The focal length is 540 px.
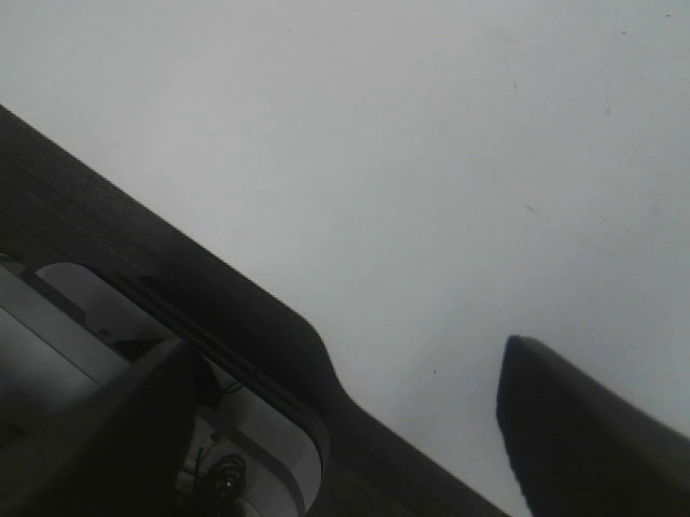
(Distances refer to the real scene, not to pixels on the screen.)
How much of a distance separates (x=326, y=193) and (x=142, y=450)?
0.889 ft

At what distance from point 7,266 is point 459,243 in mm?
502

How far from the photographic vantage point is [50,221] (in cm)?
119.4

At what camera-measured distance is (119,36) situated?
0.382 m

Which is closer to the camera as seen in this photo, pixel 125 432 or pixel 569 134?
pixel 125 432

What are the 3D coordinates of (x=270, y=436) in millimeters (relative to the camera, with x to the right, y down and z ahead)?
(-102, 272, 736)

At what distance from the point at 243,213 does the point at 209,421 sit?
292 mm

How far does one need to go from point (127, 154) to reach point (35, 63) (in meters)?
0.099

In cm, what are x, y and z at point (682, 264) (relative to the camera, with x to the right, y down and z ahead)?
(20.7, 1.7, 33.2)

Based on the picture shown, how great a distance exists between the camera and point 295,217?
1.164 feet

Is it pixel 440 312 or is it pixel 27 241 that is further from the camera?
pixel 27 241

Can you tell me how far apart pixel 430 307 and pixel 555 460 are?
0.247m

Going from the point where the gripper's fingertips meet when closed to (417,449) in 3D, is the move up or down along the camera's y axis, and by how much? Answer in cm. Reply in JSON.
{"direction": "down", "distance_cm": 10.0}

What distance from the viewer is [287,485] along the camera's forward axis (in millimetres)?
558

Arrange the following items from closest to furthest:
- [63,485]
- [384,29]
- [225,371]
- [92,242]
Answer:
[63,485], [384,29], [225,371], [92,242]

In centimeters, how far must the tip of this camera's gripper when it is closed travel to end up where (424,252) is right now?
23.2

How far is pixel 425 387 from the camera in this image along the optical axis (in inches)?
13.20

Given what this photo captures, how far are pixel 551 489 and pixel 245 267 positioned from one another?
0.912 ft

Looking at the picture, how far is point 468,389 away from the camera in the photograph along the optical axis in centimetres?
33.3

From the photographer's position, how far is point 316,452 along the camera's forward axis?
73.6 centimetres

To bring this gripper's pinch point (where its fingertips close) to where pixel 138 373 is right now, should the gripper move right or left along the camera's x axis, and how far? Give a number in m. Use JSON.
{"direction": "left", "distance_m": 0.038}

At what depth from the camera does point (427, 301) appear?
0.341 m

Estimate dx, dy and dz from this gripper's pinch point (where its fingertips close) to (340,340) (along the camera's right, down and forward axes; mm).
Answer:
(-3, 35, 223)

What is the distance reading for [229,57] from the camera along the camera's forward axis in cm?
37.3

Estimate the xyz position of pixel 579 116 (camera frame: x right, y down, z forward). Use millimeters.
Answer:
(151, -77, 348)

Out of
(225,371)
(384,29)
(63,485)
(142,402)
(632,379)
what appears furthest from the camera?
(225,371)

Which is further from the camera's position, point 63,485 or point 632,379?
point 632,379
